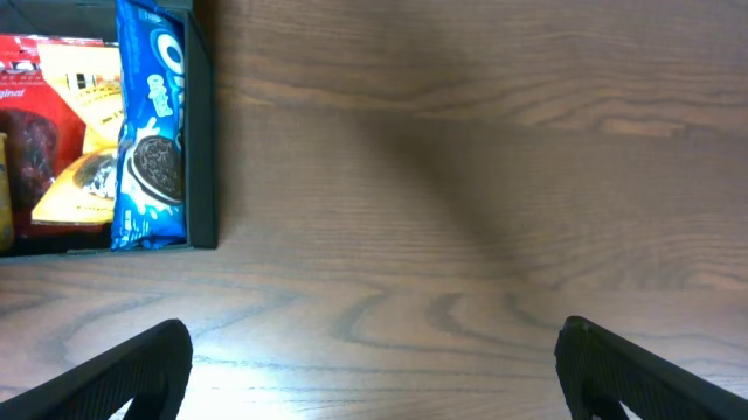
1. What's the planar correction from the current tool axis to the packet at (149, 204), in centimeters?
left: 14.3 centimeters and down: 2.7 centimeters
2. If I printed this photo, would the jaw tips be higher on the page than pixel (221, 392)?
yes
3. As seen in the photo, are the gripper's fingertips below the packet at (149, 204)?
yes
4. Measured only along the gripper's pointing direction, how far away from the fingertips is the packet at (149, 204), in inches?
5.8 inches
